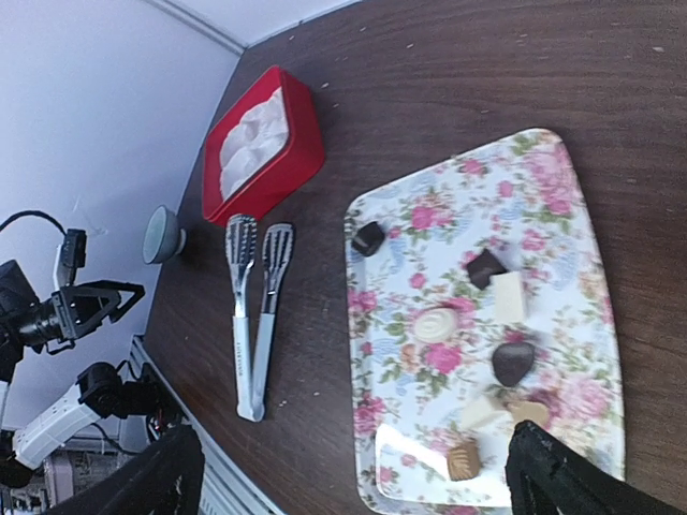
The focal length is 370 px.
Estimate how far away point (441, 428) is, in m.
0.258
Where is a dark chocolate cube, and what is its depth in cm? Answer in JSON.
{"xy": [368, 238], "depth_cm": 33.1}
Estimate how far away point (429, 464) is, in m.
0.255
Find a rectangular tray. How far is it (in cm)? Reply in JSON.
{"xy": [507, 197], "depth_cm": 27.1}
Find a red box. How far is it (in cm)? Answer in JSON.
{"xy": [298, 160], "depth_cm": 40.9}
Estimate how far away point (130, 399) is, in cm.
50.9
